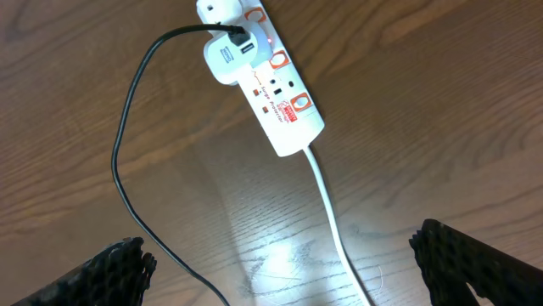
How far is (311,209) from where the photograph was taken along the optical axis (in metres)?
0.357

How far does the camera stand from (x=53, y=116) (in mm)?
376

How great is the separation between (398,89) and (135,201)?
37.3 cm

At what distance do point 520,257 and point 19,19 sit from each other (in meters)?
0.709

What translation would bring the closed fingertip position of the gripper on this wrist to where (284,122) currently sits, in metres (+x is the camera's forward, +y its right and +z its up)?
(0.225, 0.018, 0.068)

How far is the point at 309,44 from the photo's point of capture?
331 mm

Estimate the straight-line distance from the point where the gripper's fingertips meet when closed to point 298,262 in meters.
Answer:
0.299

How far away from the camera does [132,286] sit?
8.6cm

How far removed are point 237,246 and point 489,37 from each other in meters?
0.398

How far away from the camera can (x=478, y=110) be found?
0.322 m

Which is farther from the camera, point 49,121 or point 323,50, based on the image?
point 49,121

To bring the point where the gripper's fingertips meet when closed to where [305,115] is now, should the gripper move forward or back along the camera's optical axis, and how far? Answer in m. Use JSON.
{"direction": "forward", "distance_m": 0.223}

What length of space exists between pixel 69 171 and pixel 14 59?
0.166 meters

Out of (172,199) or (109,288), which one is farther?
(172,199)

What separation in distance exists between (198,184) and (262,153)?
97 mm

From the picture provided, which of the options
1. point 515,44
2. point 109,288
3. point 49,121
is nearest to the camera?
point 109,288

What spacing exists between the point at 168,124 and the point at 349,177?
24.3 centimetres

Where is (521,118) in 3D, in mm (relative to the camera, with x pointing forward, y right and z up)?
(318, 295, 39)

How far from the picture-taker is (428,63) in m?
0.321

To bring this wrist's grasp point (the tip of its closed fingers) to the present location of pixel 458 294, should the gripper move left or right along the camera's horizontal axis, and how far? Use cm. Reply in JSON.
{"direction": "right", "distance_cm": 5.4}

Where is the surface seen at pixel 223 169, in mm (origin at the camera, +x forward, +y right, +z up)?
(361, -59, -23)

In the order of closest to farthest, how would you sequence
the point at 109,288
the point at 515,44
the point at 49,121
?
1. the point at 109,288
2. the point at 515,44
3. the point at 49,121

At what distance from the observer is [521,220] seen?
332 mm

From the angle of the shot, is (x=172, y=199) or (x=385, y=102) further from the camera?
(x=172, y=199)

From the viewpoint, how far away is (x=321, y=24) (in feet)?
1.072

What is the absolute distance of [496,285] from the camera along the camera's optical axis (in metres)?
0.058

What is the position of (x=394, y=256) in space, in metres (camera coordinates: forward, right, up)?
(0.355, 0.163, -0.136)
